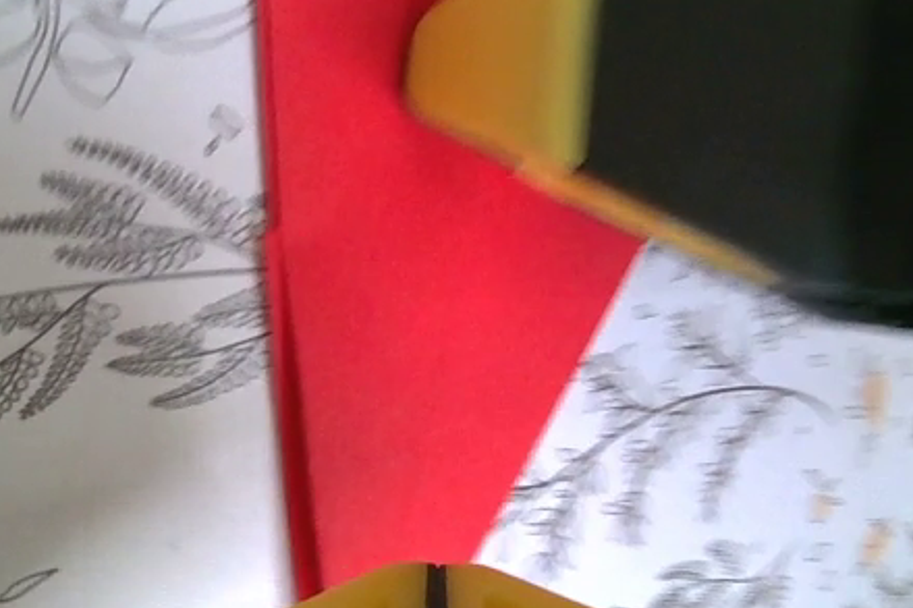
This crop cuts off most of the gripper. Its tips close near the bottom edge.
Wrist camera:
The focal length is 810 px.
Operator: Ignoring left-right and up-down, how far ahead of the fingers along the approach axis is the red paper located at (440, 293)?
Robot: 56 millimetres
